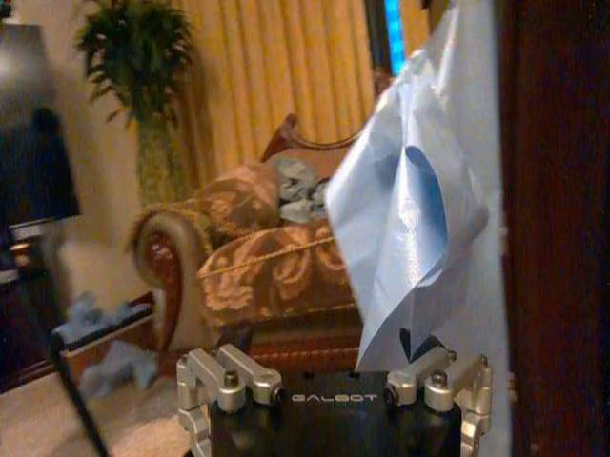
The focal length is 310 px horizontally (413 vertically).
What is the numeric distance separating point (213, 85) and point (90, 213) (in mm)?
1264

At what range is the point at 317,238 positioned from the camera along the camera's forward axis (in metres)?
1.002

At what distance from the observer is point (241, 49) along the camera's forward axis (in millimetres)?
2629

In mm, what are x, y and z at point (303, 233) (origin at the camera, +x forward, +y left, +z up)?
(1032, 17, 4)

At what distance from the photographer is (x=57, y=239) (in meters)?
2.110

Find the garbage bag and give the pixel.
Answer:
[409, 219]

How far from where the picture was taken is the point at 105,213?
2.419 m

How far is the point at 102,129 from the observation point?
242.5 centimetres

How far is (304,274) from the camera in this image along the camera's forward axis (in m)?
1.003

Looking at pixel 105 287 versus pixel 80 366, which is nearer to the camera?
pixel 80 366

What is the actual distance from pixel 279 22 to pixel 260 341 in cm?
207.7

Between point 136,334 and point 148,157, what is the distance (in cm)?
101.4

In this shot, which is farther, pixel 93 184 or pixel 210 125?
pixel 210 125

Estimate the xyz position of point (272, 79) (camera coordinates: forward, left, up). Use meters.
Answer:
(2.596, 0.308, 0.981)

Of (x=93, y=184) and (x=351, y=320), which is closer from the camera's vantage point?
(x=351, y=320)

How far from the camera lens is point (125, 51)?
6.721 feet

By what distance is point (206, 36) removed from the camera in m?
2.704

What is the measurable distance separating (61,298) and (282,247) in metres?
1.954
